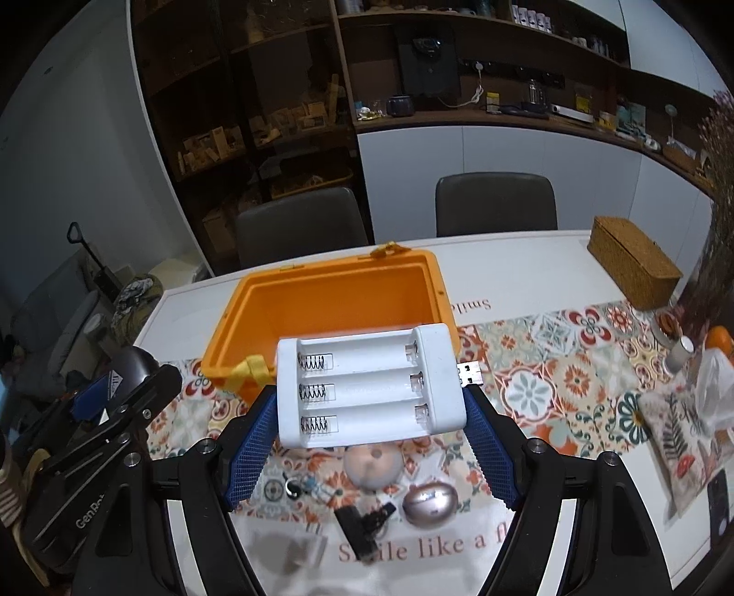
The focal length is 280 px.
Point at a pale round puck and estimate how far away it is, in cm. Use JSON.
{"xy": [373, 468], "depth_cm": 29.7}
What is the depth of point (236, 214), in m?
1.233
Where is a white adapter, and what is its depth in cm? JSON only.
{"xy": [310, 550], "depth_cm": 24.4}
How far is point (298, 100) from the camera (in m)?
1.028
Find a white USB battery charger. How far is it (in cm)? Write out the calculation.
Position in the image: (369, 390)
Edges: (363, 334), (374, 443)
Apparent size = sqrt((374 - 363)^2 + (443 - 334)^2) = 110 px
Actual size ≈ 4.6 cm
Depth = focal length * actual size / apparent size = 280 * 4.6 / 110 = 11.7 cm
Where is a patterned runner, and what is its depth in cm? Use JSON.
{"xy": [542, 381], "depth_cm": 36.8}
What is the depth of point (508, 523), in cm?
24.1
